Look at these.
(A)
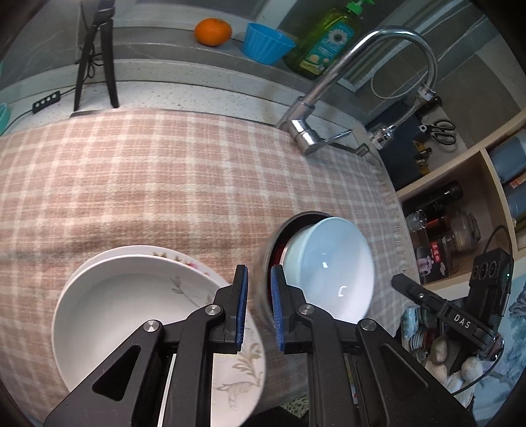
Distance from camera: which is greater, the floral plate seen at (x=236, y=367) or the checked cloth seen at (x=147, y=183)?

Of the floral plate seen at (x=236, y=367) and the checked cloth seen at (x=147, y=183), the one farther from the camera is the checked cloth.

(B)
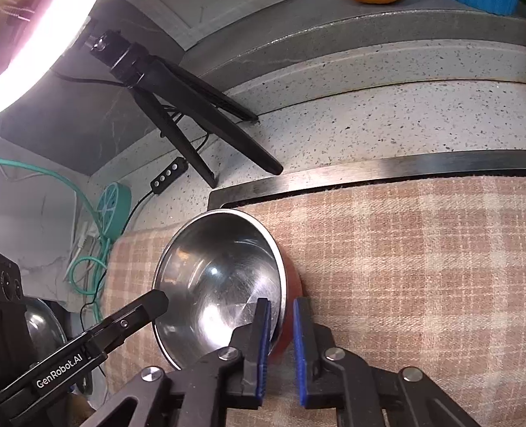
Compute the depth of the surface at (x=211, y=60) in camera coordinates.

The surface at (x=211, y=60) is at a depth of 25.8 cm.

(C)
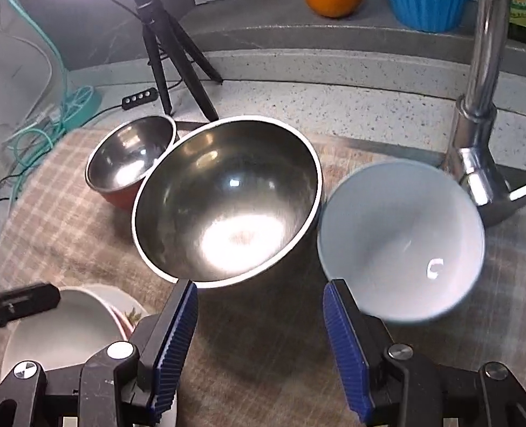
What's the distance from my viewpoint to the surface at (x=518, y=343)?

The surface at (x=518, y=343) appears at a camera distance of 17.7 cm.

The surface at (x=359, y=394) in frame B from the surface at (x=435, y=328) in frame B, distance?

The surface at (x=435, y=328) in frame B lies at a distance from the surface at (x=359, y=394) in frame B of about 10.0 cm.

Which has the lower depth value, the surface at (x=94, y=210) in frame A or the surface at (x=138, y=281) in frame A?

Of the surface at (x=94, y=210) in frame A and the surface at (x=138, y=281) in frame A, the lower depth value goes to the surface at (x=138, y=281) in frame A.

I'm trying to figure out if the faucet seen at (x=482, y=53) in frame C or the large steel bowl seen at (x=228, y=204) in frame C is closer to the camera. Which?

Of the large steel bowl seen at (x=228, y=204) in frame C and the faucet seen at (x=482, y=53) in frame C, the one nearer the lens is the faucet.

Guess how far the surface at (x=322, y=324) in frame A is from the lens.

The surface at (x=322, y=324) in frame A sits 6.8 cm from the camera.

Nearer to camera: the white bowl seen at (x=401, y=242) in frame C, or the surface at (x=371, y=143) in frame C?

The white bowl seen at (x=401, y=242) in frame C and the surface at (x=371, y=143) in frame C differ in depth, and the closer of them is the white bowl seen at (x=401, y=242) in frame C.

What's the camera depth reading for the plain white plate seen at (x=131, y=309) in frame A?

The plain white plate seen at (x=131, y=309) in frame A has a depth from the camera of 13.7 cm.

